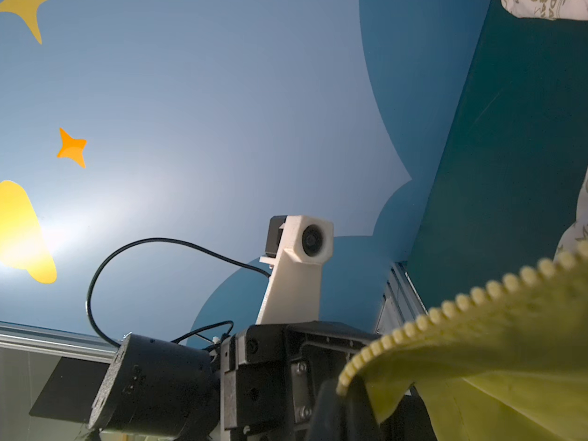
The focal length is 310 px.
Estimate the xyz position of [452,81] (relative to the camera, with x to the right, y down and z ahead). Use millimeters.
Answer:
(276, -225, 507)

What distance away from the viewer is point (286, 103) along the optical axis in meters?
0.55

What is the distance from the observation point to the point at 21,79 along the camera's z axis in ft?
1.87

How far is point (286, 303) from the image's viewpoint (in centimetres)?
20.2

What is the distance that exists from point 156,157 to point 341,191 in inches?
13.23

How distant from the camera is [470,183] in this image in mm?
397

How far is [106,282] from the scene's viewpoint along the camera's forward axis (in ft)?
2.24

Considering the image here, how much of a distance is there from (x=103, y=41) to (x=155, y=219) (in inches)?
11.17

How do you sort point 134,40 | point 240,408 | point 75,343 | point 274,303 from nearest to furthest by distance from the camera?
1. point 240,408
2. point 274,303
3. point 134,40
4. point 75,343

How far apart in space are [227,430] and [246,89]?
48.7 cm

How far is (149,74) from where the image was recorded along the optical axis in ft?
1.81

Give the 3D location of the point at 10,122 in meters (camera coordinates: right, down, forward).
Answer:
(-0.468, -0.154, 0.594)

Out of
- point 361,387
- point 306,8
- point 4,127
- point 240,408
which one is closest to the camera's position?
point 361,387

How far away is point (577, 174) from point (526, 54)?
172 mm

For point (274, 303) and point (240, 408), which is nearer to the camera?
point (240, 408)

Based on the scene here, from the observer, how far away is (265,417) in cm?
17.4

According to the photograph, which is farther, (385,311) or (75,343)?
(75,343)

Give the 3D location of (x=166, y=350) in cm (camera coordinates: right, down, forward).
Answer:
(-8.0, 7.8, 21.9)

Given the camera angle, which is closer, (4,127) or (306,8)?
(306,8)

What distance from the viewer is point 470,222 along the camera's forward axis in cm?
38.1

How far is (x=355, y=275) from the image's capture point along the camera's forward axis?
0.64 m

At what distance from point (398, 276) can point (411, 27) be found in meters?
0.41

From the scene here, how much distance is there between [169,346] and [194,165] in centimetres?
42.1
